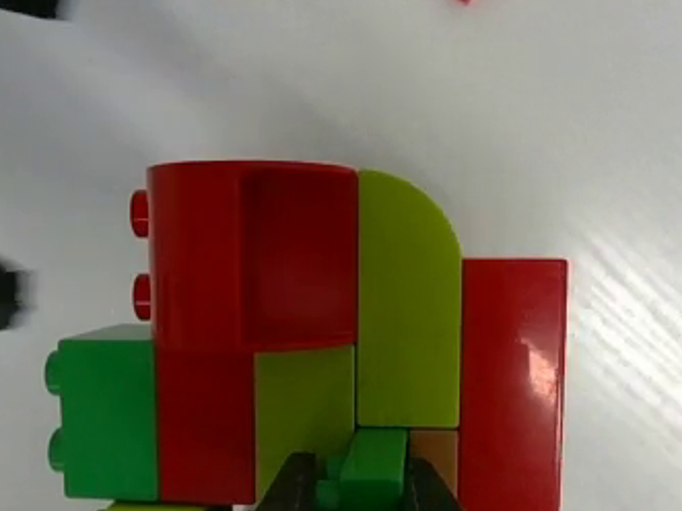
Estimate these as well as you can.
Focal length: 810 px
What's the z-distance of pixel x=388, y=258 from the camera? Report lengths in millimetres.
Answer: 147 millimetres
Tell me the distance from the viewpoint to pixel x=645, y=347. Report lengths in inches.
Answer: 10.4 inches
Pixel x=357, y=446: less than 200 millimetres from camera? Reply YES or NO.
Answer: YES
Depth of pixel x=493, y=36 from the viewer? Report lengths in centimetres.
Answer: 27.7 centimetres
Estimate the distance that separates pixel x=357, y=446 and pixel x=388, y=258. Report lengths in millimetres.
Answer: 34 millimetres
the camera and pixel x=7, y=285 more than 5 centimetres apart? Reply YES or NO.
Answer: YES
